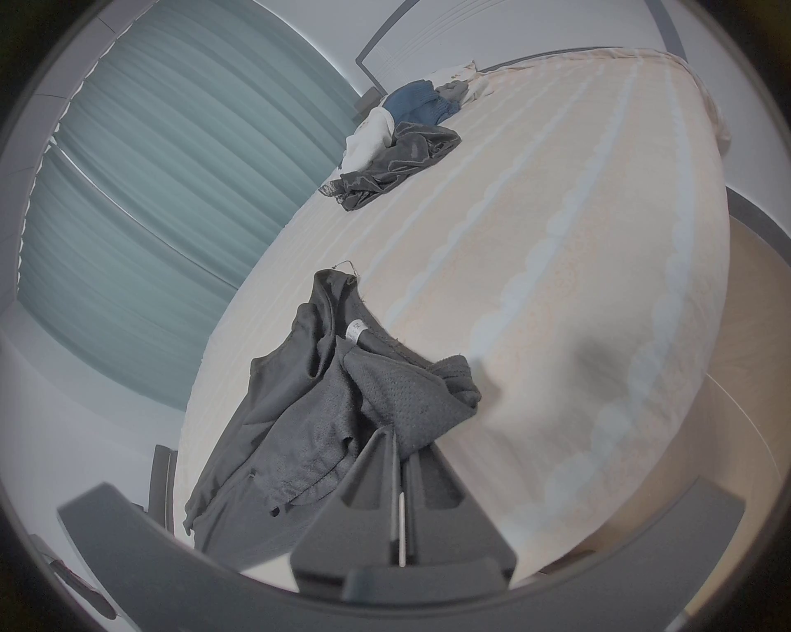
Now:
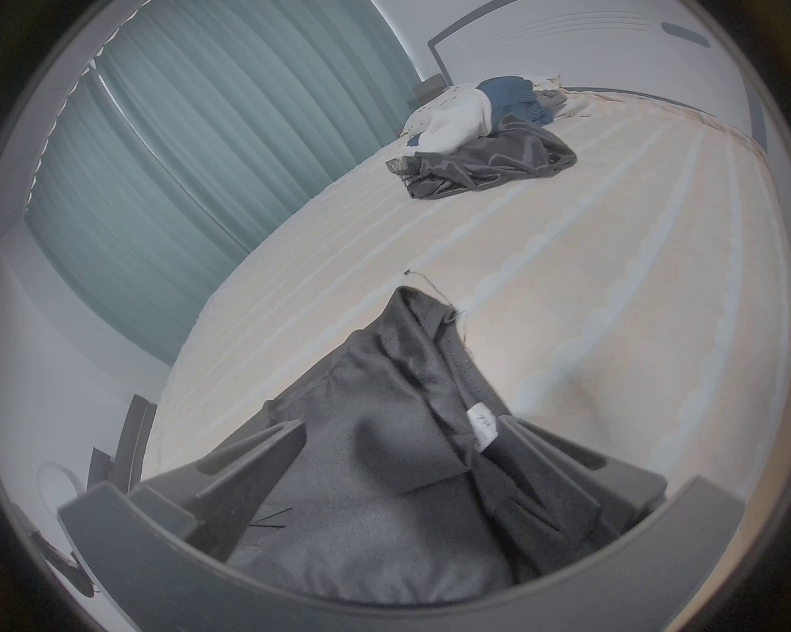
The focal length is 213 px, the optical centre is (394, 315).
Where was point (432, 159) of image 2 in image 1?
[350, 178]
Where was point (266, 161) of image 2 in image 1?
[236, 202]
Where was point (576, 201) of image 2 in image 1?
[446, 177]
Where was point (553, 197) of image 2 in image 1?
[432, 180]
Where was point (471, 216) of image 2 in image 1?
[378, 214]
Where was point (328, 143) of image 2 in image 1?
[288, 175]
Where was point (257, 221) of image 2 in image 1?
[240, 259]
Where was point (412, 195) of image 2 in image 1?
[345, 209]
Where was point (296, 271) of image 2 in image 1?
[273, 291]
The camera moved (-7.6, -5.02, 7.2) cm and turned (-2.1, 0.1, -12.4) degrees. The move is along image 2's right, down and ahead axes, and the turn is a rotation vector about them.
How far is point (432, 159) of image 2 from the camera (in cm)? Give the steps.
In image 1: (350, 178)
Lens distortion: too large to triangulate
Depth by eye ≈ 25.6 cm
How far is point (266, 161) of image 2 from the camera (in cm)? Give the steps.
In image 1: (236, 202)
Lens distortion: too large to triangulate
Depth by eye ≈ 102.8 cm
